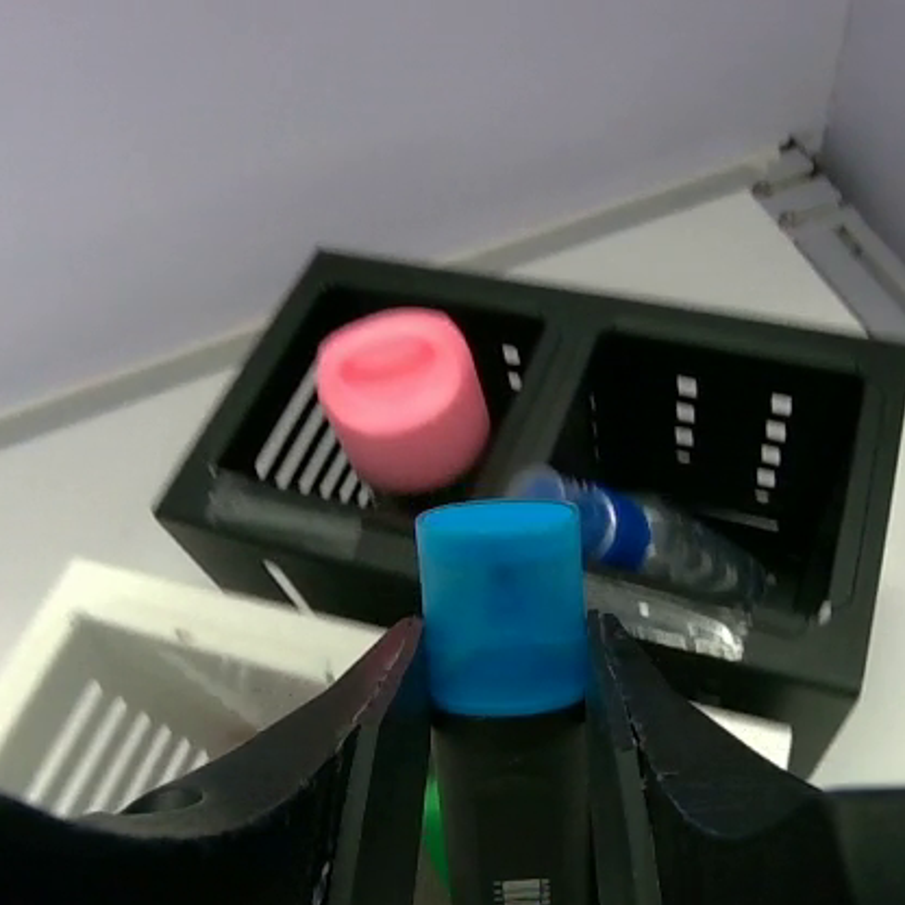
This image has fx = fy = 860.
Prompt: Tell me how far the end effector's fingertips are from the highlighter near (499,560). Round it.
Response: 3 cm

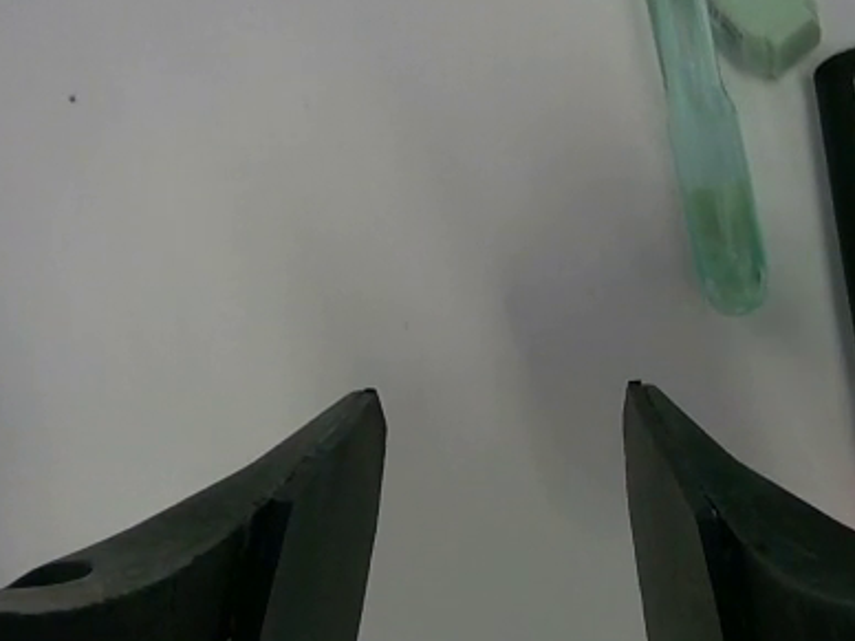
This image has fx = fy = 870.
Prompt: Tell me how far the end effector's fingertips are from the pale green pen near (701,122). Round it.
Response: 7 cm

